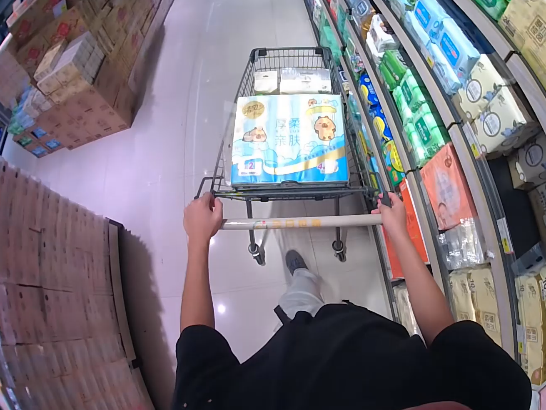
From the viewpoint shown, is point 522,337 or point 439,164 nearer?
point 522,337

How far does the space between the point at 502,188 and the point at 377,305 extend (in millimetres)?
965

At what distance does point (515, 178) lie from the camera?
1.499 ft

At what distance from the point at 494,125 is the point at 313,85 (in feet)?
2.300

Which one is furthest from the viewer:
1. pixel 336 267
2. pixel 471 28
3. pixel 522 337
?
pixel 336 267

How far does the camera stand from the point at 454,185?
65.2cm

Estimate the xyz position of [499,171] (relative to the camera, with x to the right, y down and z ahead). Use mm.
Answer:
(627, -86, 507)

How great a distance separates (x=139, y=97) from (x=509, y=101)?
7.387 feet

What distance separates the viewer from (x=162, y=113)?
1768 millimetres

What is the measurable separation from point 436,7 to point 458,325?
82.6cm

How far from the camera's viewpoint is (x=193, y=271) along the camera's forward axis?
53.1cm

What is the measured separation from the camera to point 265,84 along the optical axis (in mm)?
1009

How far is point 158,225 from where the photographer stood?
5.130 ft

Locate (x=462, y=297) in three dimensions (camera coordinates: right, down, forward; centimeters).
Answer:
(59.2, 32.2, 62.4)

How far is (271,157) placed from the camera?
2.522ft

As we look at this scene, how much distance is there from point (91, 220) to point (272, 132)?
1.256m

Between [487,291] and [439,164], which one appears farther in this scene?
[439,164]

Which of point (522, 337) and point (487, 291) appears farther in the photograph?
point (487, 291)

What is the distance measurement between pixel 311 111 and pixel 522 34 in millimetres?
655

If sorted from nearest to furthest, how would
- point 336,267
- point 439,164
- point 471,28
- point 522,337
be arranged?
1. point 522,337
2. point 471,28
3. point 439,164
4. point 336,267

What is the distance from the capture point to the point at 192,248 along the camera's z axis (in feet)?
1.850

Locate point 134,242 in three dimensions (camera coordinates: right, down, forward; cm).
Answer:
(-95.3, 26.1, 155.7)

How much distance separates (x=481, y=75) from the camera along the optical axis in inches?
15.66
